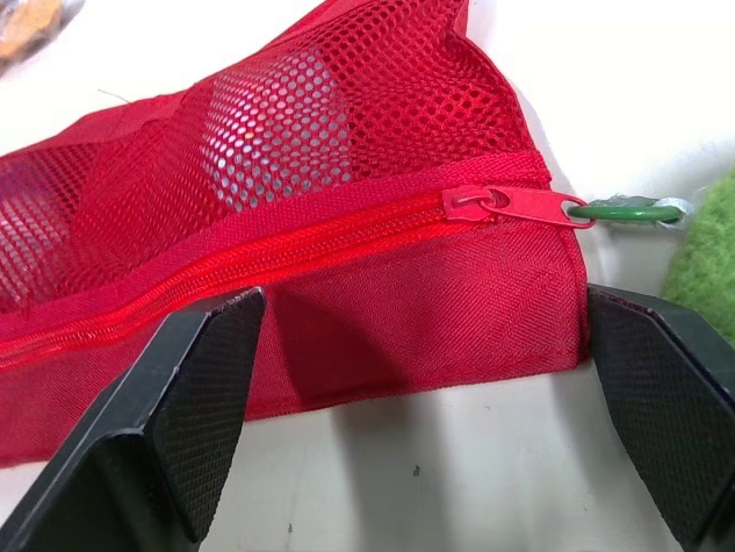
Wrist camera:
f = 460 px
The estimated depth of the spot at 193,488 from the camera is 6.6 centimeters.
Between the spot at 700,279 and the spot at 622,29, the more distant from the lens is the spot at 622,29.
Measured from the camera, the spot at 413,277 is 9.9 centimeters away.
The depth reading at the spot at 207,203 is 12.6 centimeters.
